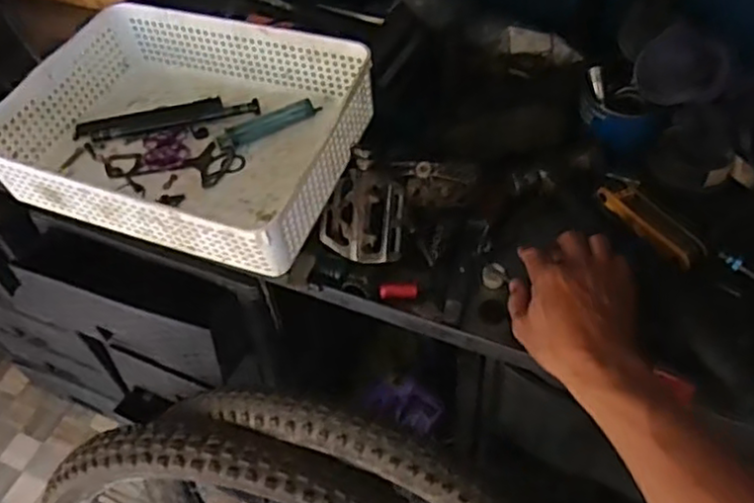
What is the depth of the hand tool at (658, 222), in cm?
74.9
